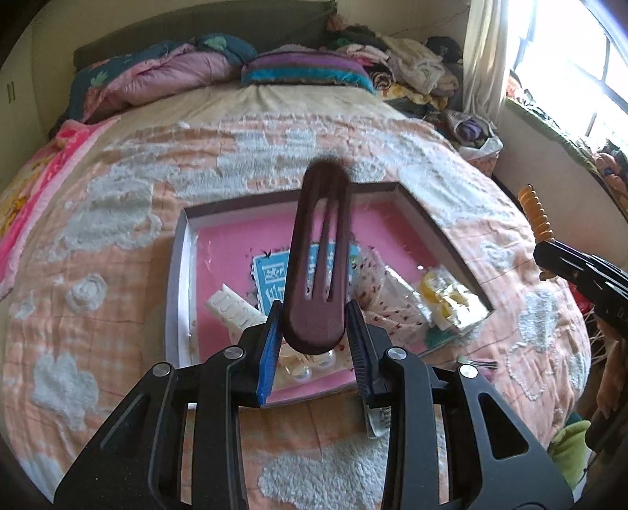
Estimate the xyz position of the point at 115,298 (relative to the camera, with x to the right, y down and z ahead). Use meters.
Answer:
(-0.228, 0.056, 0.205)

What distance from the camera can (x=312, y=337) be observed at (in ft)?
0.312

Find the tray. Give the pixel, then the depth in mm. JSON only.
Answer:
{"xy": [179, 283], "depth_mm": 212}

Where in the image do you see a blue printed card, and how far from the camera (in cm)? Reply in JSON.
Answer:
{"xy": [271, 275], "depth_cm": 25.0}

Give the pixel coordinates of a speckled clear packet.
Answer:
(385, 290)

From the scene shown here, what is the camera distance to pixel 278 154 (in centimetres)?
42.4

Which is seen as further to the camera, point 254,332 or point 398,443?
point 254,332

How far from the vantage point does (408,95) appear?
1.297 m

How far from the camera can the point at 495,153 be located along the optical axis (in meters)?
1.057

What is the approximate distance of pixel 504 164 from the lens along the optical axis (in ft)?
4.094

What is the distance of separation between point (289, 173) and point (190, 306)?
0.852 feet

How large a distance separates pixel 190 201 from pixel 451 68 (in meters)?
1.980

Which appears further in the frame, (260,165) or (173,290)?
(260,165)

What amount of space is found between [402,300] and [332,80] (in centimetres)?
105.8

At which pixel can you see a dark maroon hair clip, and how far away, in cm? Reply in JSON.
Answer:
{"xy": [320, 259], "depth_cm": 11.8}

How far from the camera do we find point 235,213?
11.35 inches

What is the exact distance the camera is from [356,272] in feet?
0.736

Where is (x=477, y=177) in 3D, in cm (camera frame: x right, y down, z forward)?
(39.4, -17.5, 46.7)

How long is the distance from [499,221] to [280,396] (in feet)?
1.495

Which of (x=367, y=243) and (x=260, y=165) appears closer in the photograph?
(x=367, y=243)

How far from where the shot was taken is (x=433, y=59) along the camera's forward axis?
1.168 metres
